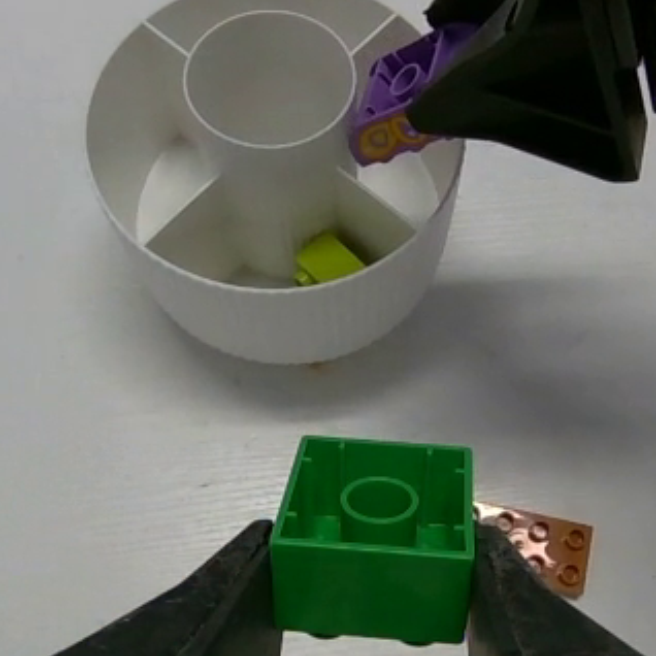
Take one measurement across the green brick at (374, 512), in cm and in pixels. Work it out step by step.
True span: about 3.5 cm
Opposite edges: (365, 636), (380, 441)
Span in the image = sqrt((380 - 365)^2 + (636 - 441)^2) = 196 px
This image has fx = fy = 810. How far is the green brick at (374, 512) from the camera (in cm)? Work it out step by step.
Depth = focal length * true span / span in the image = 810 * 3.5 / 196 = 14.5 cm
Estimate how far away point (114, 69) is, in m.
0.32
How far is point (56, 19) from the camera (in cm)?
43.7
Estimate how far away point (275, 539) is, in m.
0.13
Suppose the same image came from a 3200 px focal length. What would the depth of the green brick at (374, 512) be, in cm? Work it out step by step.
Depth = focal length * true span / span in the image = 3200 * 3.5 / 196 = 57.1 cm
